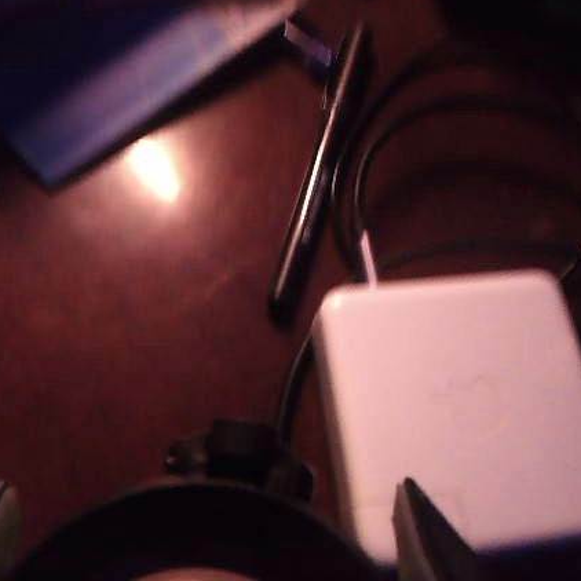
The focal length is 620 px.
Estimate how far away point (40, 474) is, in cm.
19.5
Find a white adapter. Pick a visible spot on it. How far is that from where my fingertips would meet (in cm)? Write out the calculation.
Where the fingertips would meet: pixel (206, 492), depth ~ 9.6 cm
White adapter: pixel (457, 391), depth ~ 18.7 cm
Ahead = object depth - fingertip depth = 18.7 - 9.6 = 9.1 cm
Right of the fingertips ~ 6.6 cm
Down from the fingertips ~ 0.5 cm
Total distance = sqrt(ahead**2 + right**2 + down**2) = sqrt(9.1**2 + 6.6**2 + 0.5**2) = 11.3 cm
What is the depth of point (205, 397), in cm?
21.0
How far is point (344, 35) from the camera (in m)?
0.291
